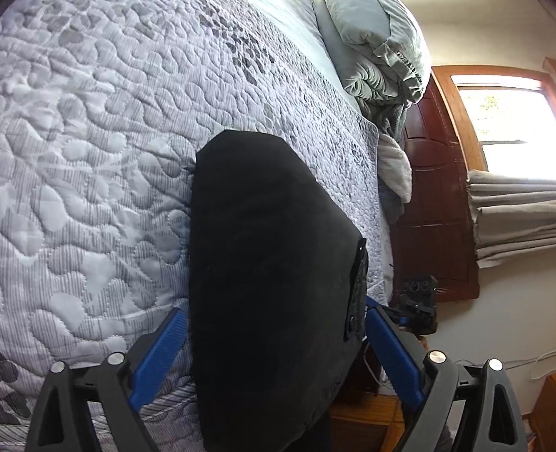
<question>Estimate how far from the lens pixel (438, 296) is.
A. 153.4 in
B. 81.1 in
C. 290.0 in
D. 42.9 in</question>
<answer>D</answer>
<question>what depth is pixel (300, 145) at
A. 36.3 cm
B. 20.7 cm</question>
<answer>A</answer>
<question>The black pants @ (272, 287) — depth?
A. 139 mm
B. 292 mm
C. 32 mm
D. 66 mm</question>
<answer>A</answer>
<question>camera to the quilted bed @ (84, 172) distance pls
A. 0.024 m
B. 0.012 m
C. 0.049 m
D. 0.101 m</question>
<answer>D</answer>
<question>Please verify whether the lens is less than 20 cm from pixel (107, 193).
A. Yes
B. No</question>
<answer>A</answer>
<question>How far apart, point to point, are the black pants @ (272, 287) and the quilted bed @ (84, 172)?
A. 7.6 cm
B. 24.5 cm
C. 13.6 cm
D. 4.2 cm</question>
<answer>C</answer>
